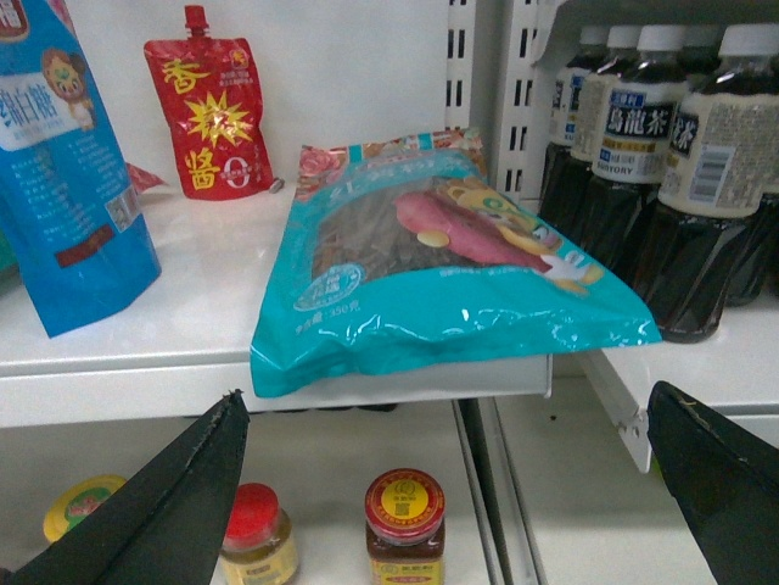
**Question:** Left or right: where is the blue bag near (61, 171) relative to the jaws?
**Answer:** To reach the blue bag near (61, 171), the hand has to go left.

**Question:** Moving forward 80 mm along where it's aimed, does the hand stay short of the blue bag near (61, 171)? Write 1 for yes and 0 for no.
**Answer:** 1

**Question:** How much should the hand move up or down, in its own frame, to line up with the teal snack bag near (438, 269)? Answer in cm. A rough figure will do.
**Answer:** The gripper's vertical error to the teal snack bag near (438, 269), expressed in its own frame, is 5 cm down.

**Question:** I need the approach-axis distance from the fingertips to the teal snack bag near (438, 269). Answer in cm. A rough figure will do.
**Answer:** Moving straight along its axis, the tool tip reaches the level of the teal snack bag near (438, 269) after 16 cm.

